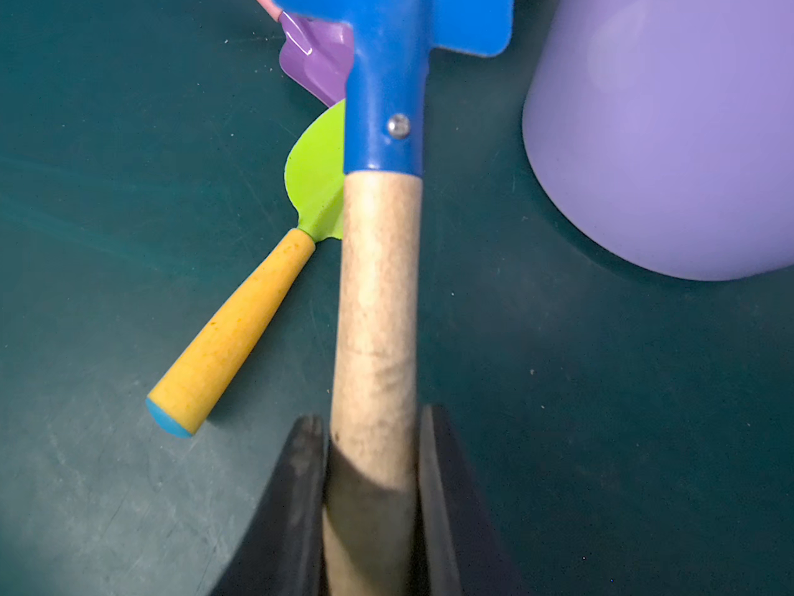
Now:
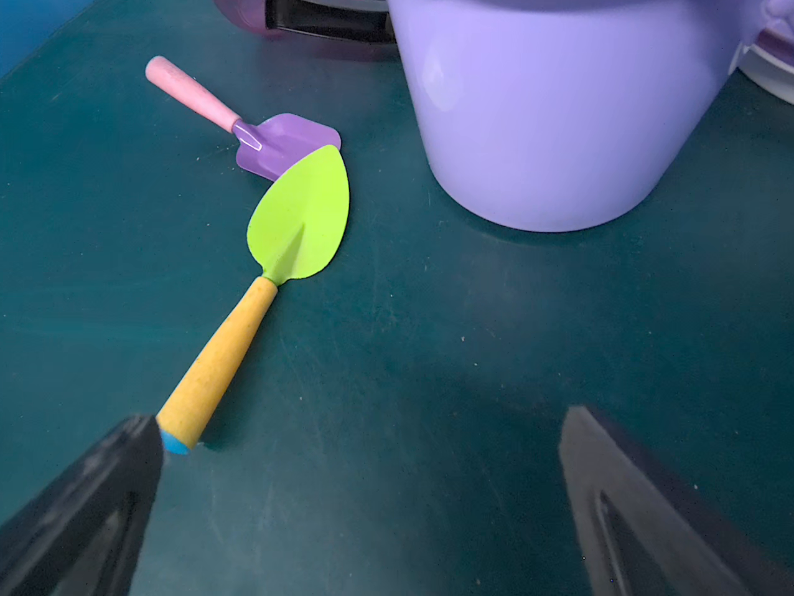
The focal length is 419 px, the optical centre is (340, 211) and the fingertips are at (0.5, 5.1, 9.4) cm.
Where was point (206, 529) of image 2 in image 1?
[199, 519]
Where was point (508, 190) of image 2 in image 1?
[628, 214]
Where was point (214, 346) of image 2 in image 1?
[235, 310]
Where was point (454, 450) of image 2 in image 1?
[504, 499]
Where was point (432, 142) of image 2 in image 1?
[540, 117]
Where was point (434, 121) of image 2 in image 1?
[566, 95]
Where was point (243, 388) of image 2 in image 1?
[258, 361]
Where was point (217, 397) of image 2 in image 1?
[231, 375]
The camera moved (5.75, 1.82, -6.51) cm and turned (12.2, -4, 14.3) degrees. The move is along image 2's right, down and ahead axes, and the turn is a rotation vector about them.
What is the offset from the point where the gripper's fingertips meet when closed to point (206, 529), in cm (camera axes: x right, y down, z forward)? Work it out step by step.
Same point in image 1: (199, 519)
Lens distortion: small
Corrected for the turn = (199, 519) rotated by (-12.2, 4, -14.3) degrees = (312, 707)
Shift in y = 707 - 529 = 178 px
Pixels from centre = 707 - 211 = 496 px
Depth = (focal length * move down - pixels from centre * move ahead) / shift = (419 * 1.82 - 496 * (-6.51)) / 178 = (762.58 - (-3228.96)) / 178 = 3991.54 / 178 = 22.4 cm
Right of the camera ≈ -7.2 cm
Down from the camera ≈ 15.9 cm
From the fingertips = (right, down, depth) - fingertips = (-7.2, 15.9, 22.4) - (0.5, 5.1, 9.4) = (-7.7, 10.8, 13.0) cm
Would closing now pinch that exact spot? no
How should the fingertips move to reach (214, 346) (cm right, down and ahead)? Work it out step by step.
Same point in image 1: (235, 310)
Lens distortion: small
Corrected for the turn = (235, 310) rotated by (-12.2, 4, -14.3) degrees = (299, 430)
Shift in x = 299 - 214 = 85 px
Pixels from centre = 299 - 340 = -41 px
Depth = (focal length * move right - pixels from centre * move ahead) / shift = (419 * 5.75 - (-41) * (-6.51)) / 85 = (2409.25 - 266.91) / 85 = 2142.34 / 85 = 25.2 cm
Right of the camera ≈ -7.6 cm
Down from the camera ≈ 7.6 cm
From the fingertips = (right, down, depth) - fingertips = (-7.6, 7.6, 25.2) - (0.5, 5.1, 9.4) = (-8.1, 2.5, 15.8) cm
Would closing now pinch that exact spot? no
